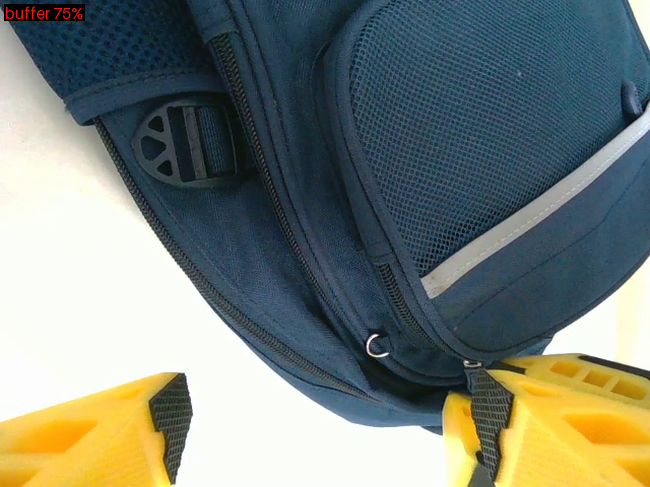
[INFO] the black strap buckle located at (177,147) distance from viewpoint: 5 inches
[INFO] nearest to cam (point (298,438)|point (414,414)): point (414,414)
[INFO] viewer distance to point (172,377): 3 inches
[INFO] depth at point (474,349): 6 inches
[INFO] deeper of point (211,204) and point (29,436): point (211,204)
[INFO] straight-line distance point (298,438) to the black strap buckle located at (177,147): 7 inches
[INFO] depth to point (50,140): 6 inches
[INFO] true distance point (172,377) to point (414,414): 5 inches
